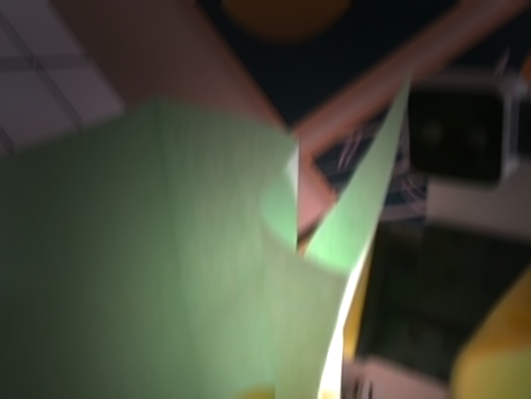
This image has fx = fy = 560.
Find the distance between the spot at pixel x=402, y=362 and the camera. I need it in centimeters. 24.1 centimeters
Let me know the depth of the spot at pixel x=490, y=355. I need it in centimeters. 15.1 centimeters
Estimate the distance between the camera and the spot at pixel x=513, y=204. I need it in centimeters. 21.6 centimeters
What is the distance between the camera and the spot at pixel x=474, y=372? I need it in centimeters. 15.1 centimeters
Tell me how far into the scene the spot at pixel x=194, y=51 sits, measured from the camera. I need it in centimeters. 66.8 centimeters
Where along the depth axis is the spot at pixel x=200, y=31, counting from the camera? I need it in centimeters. 66.2 centimeters
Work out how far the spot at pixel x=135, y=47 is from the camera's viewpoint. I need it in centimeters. 68.0 centimeters
